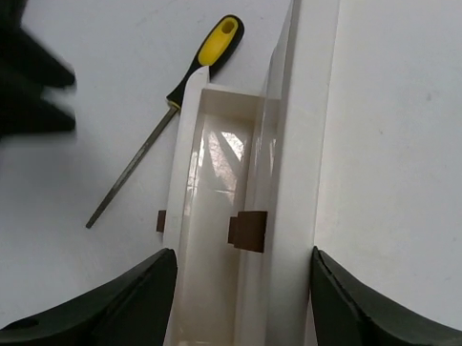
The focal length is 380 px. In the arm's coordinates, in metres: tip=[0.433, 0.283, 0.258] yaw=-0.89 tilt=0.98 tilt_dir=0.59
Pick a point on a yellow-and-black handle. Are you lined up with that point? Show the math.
Yellow-and-black handle: at (202, 56)
Where the gripper would land, going straight down: (223, 251)
Offset right in the image ≈ -0.024 m
Offset up in the image ≈ 0.192 m
Image right, in the arm's axes = (cos(yaw), sin(yaw)) = (cos(-0.89), sin(-0.89)) = (0.629, -0.777)
Image up, in the arm's axes = (-sin(yaw), cos(yaw)) = (0.777, 0.629)
Move = offset right · image right + offset up · image up = -0.024 · (0.629, -0.777) + 0.192 · (0.777, 0.629) = (0.134, 0.139) m
New position = tip + move = (0.433, 0.283) + (0.134, 0.139) = (0.567, 0.422) m
Distance to move = √(0.134² + 0.139²) = 0.193 m
Lined up (within 0.02 m)? 0.193 ≥ 0.02, so no
